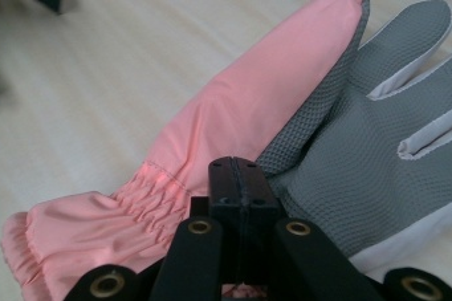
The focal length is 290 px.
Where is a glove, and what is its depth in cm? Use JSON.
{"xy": [49, 248], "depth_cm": 10.7}
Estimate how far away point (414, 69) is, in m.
0.136
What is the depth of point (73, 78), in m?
0.186
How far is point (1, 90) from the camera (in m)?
0.193
